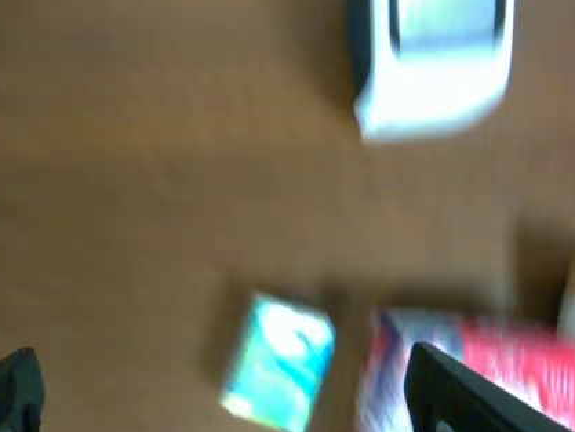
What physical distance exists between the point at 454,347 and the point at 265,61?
0.725 ft

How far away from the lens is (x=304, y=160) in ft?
1.049

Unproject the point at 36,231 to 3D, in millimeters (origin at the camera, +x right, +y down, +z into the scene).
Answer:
(-169, 10, 283)

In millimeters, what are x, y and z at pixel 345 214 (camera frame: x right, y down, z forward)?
(39, -1, 323)

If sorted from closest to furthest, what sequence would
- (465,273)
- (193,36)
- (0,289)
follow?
(0,289), (193,36), (465,273)

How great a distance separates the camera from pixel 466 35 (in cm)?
27.5

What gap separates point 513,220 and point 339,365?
16.4 centimetres

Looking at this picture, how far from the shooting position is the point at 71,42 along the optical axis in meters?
0.294

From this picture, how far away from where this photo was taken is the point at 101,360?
0.939 feet

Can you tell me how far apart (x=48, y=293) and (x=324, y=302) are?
0.616 feet

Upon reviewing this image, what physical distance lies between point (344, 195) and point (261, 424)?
0.548 ft

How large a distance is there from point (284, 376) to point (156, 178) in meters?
0.154

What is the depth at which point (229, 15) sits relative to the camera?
31.6cm

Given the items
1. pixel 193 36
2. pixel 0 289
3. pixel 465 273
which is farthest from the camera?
pixel 465 273

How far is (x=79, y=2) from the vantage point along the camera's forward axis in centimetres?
29.7

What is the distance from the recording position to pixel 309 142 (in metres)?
0.321

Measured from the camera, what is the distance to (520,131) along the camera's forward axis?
1.151 ft

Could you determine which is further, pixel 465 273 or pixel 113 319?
pixel 465 273

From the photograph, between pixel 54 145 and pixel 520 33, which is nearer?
pixel 54 145

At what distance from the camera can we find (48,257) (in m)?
0.283

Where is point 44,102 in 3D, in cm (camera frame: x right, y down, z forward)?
(-16.7, -7.8, 28.8)

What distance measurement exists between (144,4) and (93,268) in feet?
0.619

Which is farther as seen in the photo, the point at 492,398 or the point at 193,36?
the point at 193,36
